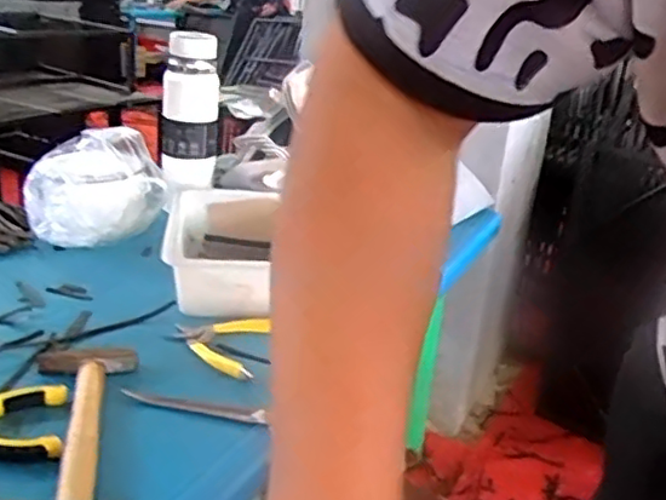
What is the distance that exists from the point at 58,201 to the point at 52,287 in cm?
14.5

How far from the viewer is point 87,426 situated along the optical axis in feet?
1.994

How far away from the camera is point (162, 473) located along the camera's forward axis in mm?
577

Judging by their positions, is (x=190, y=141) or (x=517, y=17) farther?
(x=190, y=141)

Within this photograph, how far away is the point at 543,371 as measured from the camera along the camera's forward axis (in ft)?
5.127

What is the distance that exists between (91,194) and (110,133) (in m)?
0.122

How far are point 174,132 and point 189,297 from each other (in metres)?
0.361

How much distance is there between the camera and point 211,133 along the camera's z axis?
1.094 metres

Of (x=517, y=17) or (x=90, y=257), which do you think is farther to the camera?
(x=90, y=257)

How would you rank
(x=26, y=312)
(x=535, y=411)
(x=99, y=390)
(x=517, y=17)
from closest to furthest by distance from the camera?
1. (x=517, y=17)
2. (x=99, y=390)
3. (x=26, y=312)
4. (x=535, y=411)

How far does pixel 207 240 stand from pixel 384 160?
2.425 ft

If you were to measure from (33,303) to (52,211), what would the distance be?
0.581ft

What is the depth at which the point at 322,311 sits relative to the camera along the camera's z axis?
0.288 m

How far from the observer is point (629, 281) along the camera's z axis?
5.125 feet

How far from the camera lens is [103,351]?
2.399ft

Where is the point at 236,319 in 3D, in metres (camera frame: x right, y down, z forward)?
(-0.111, 0.079, 0.835)

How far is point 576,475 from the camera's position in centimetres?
141.4

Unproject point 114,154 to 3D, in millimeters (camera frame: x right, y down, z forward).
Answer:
(-315, -138, 1038)

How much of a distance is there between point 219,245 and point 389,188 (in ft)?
2.402

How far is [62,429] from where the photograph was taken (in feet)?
2.076

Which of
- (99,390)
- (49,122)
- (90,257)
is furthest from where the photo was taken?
(49,122)

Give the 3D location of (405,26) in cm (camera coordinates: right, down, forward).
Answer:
(2.5, -7.8, 25.0)

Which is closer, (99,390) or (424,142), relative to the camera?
(424,142)
